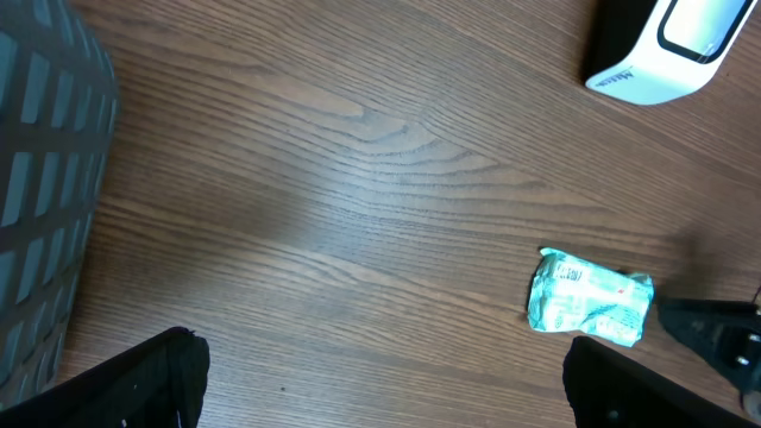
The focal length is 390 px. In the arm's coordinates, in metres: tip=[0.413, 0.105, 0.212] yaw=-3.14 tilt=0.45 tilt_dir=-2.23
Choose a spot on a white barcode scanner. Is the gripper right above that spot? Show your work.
White barcode scanner: at (664, 39)
Going straight down, the gripper lands at: (300, 229)
Offset right in the image ≈ 0.274 m
Offset up in the image ≈ 0.151 m
Image right, in the arm's axes = (cos(yaw), sin(yaw)) = (cos(-3.14), sin(-3.14)) = (-1.000, -0.002)
Image up, in the arm's axes = (-sin(yaw), cos(yaw)) = (0.002, -1.000)
Move = offset right × image right + offset up × image up = 0.274 × (-1.000, -0.002) + 0.151 × (0.002, -1.000) = (-0.274, -0.152) m
Target = tip + move = (0.413, 0.105) + (-0.274, -0.152) = (0.139, -0.047) m
Distance to move = √((-0.274)² + (-0.152)²) = 0.313 m
Lined up (within 0.02 m)? 0.313 ≥ 0.02, so no
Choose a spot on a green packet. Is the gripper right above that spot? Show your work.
Green packet: at (587, 299)
Going straight down, the gripper lands at: (300, 229)
Offset right in the image ≈ 0.265 m
Offset up in the image ≈ -0.072 m
Image right, in the arm's axes = (cos(yaw), sin(yaw)) = (cos(-3.14), sin(-3.14)) = (-1.000, -0.002)
Image up, in the arm's axes = (-sin(yaw), cos(yaw)) = (0.002, -1.000)
Move = offset right × image right + offset up × image up = 0.265 × (-1.000, -0.002) + (-0.072) × (0.002, -1.000) = (-0.265, 0.071) m
Target = tip + move = (0.413, 0.105) + (-0.265, 0.071) = (0.148, 0.176) m
Distance to move = √((-0.265)² + 0.071²) = 0.274 m
Lined up (within 0.02 m)? 0.274 ≥ 0.02, so no
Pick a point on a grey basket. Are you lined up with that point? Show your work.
Grey basket: at (60, 90)
Going straight down, the gripper lands at: (300, 229)
Offset right in the image ≈ -0.104 m
Offset up in the image ≈ 0.075 m
Image right, in the arm's axes = (cos(yaw), sin(yaw)) = (cos(-3.14), sin(-3.14)) = (-1.000, -0.002)
Image up, in the arm's axes = (-sin(yaw), cos(yaw)) = (0.002, -1.000)
Move = offset right × image right + offset up × image up = -0.104 × (-1.000, -0.002) + 0.075 × (0.002, -1.000) = (0.104, -0.075) m
Target = tip + move = (0.413, 0.105) + (0.104, -0.075) = (0.517, 0.030) m
Distance to move = √(0.104² + (-0.075)²) = 0.128 m
Lined up (within 0.02 m)? 0.128 ≥ 0.02, so no
